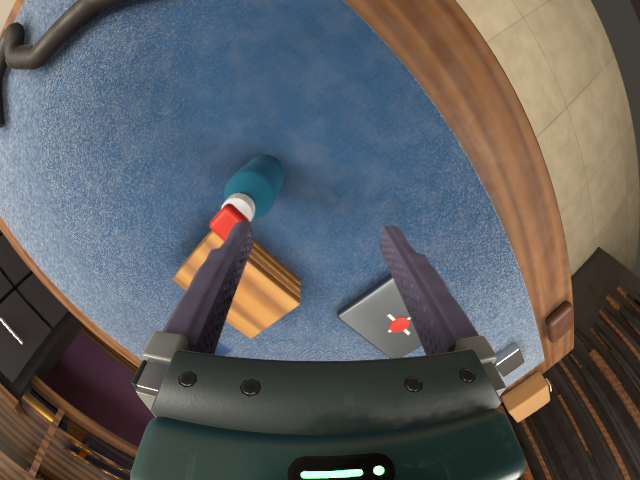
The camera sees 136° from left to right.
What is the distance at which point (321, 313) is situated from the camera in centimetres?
53.1

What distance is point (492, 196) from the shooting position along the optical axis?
442 millimetres

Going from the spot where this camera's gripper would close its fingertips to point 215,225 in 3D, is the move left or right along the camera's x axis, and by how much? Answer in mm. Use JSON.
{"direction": "left", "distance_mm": 88}

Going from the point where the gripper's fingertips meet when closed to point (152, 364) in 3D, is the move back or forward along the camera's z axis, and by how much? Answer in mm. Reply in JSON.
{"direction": "back", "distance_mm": 107}

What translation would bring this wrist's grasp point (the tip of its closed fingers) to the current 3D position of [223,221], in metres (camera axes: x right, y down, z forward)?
(-0.080, -0.013, 0.049)

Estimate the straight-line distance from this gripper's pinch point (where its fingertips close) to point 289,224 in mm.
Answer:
278

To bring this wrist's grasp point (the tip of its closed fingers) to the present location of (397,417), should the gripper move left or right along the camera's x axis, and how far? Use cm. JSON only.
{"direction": "right", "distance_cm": 1.8}

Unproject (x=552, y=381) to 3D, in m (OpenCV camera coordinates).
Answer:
(1.648, 1.003, 1.212)

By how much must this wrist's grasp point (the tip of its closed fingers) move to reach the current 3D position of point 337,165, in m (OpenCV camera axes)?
(0.028, -0.110, 0.231)

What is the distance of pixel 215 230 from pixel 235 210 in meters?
0.025

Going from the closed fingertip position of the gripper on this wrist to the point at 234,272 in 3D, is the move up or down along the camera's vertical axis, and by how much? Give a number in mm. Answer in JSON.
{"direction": "down", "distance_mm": 18}

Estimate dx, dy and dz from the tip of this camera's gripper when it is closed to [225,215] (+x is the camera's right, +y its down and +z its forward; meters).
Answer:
(-0.077, -0.017, 0.046)

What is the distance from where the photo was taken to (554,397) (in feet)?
3.304

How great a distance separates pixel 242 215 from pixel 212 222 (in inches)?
1.06

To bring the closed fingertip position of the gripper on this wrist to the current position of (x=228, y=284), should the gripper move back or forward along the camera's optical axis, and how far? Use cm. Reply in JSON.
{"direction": "back", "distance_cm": 5.8}

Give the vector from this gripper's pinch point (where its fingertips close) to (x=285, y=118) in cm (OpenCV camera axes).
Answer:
(-4.9, -17.5, 19.6)

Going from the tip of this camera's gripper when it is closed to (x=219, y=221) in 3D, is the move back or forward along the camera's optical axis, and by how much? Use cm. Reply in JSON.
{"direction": "forward", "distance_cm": 4.9}

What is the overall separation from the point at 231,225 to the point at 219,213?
0.048 ft

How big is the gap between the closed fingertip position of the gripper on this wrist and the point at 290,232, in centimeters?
28.4

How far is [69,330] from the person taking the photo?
1176 mm
